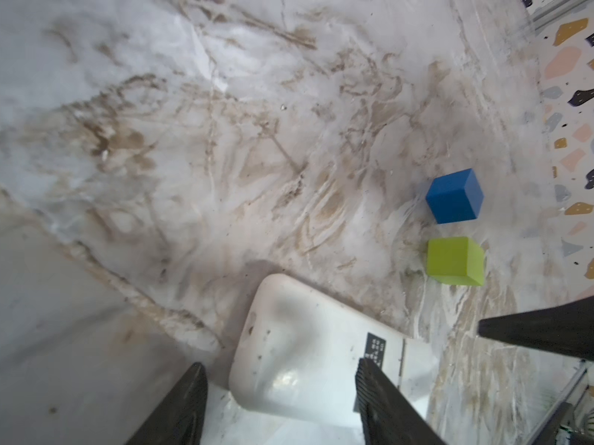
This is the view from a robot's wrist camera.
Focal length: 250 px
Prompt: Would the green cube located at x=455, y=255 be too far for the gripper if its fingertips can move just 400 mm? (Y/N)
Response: N.

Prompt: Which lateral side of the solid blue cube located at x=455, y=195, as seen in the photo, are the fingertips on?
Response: Left.

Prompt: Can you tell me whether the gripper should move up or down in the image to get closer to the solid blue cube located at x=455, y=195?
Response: Up.

